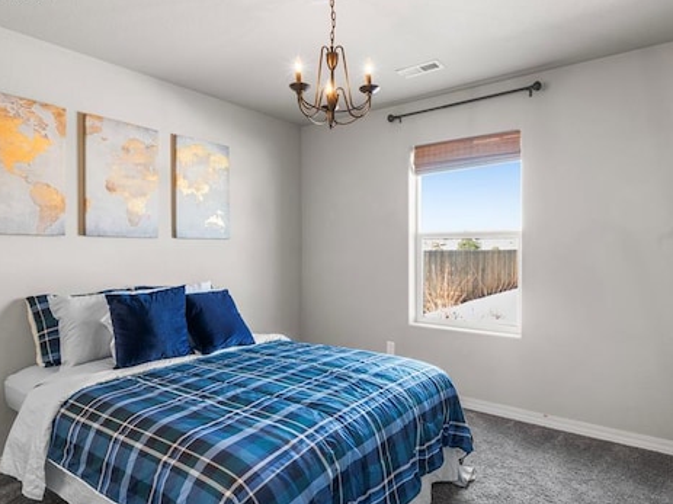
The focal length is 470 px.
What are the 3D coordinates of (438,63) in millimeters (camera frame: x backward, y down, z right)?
(-3313, -1319, 710)

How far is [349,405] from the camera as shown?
200 centimetres

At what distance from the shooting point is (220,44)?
3.01m

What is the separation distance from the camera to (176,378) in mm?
2368

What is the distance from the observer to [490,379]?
3657 millimetres

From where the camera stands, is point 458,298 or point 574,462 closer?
point 574,462

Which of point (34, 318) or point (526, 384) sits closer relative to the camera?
point (34, 318)

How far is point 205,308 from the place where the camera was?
3.06 m

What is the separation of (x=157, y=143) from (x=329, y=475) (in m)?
2.82

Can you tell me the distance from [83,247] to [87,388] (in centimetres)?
124

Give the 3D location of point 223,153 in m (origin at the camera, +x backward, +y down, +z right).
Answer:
(-4.05, -0.85, -0.97)

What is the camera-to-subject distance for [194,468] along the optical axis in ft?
5.13

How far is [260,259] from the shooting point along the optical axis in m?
4.41

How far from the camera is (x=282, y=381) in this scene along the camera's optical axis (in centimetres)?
230

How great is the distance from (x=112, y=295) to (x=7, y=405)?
906mm

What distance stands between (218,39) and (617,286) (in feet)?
9.89

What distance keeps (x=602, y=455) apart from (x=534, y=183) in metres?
1.85

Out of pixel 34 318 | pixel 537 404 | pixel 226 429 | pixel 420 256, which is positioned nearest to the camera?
pixel 226 429

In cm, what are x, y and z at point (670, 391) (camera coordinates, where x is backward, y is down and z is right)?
(-293, 87, 208)

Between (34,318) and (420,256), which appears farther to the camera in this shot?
(420,256)

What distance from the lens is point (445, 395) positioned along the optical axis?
2.48 metres

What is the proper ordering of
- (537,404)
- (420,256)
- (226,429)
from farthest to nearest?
(420,256)
(537,404)
(226,429)

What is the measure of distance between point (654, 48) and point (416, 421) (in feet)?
9.08
